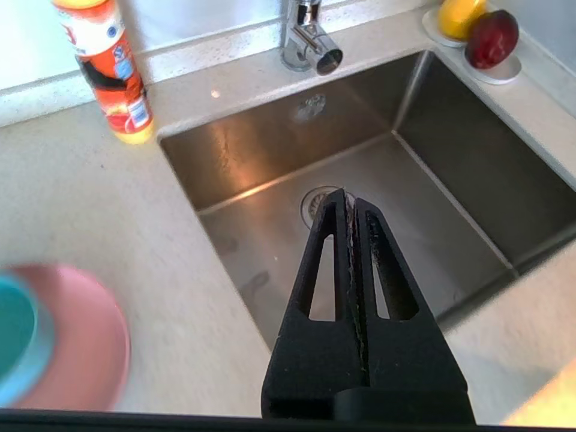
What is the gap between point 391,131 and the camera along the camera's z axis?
87.1 cm

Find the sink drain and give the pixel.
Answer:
(316, 200)

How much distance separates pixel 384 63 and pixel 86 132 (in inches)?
19.31

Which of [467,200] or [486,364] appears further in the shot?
[467,200]

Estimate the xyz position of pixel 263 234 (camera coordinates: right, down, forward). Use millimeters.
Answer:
(-44, 34, 725)

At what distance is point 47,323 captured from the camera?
0.351 meters

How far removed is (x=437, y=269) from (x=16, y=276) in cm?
63.7

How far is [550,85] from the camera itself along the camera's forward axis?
2.106 feet

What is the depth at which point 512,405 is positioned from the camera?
39.0cm

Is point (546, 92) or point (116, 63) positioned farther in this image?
point (546, 92)

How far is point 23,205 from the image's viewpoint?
1.531ft

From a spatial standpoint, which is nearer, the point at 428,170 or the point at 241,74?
the point at 241,74

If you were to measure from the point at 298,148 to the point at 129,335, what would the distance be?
473 millimetres

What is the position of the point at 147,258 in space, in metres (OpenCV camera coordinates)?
(-0.158, 0.048, 0.447)

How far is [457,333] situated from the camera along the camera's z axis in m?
0.426

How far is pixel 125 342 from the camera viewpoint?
0.362 metres

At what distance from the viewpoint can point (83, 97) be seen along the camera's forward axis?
545 millimetres

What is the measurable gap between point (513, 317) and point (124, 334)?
41.9cm
